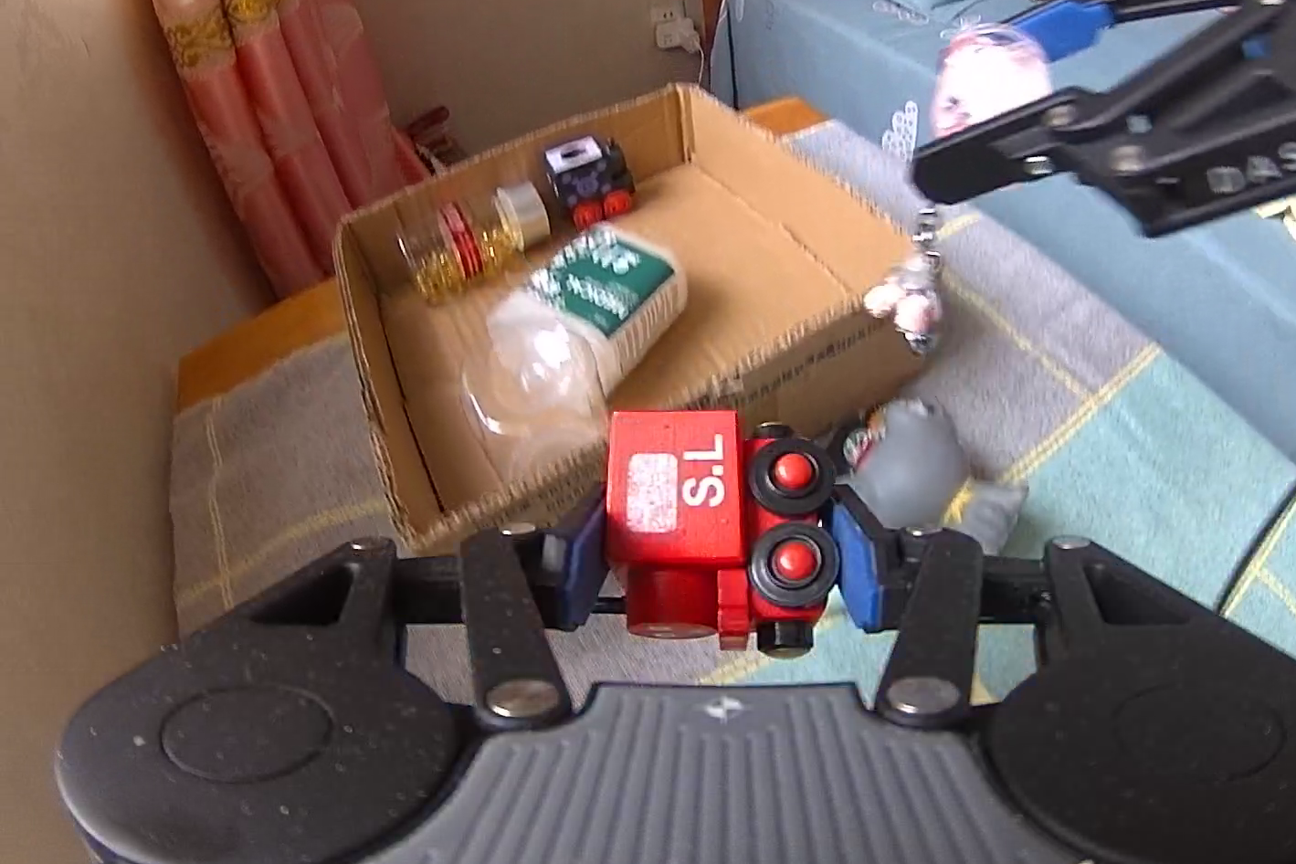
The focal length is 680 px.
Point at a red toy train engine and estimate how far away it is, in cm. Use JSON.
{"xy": [718, 542], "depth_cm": 12.8}
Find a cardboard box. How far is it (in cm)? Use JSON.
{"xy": [778, 253], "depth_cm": 39.5}
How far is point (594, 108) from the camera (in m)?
1.457
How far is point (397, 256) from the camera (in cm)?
39.2
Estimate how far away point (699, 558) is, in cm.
12.7
